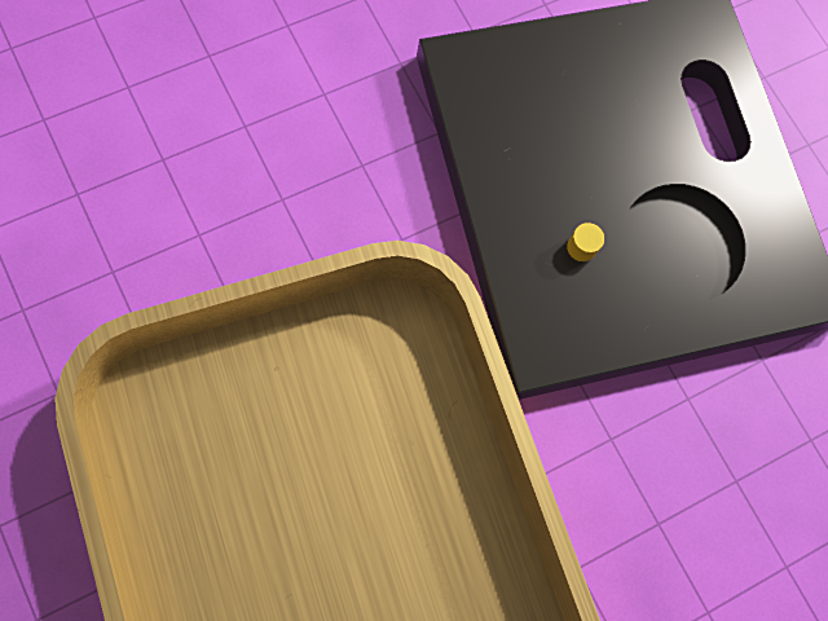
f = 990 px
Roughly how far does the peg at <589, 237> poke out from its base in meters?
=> 0.009
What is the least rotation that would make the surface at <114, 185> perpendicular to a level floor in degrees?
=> 90
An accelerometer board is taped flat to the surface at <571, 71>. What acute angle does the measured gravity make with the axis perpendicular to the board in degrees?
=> 0
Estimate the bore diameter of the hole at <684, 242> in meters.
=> 0.041
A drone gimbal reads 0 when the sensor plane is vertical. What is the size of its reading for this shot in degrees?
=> 72
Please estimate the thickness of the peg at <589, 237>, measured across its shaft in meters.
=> 0.010
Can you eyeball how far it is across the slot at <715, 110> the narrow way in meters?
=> 0.017
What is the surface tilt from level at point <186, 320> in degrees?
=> 89
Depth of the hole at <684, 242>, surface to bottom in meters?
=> 0.006
